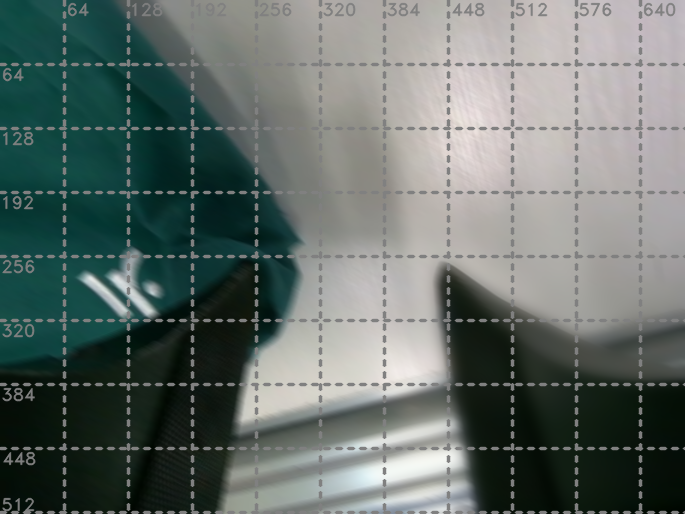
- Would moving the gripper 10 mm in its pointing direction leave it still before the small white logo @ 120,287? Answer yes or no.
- Yes.
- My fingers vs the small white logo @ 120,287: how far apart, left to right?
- 106 mm left.
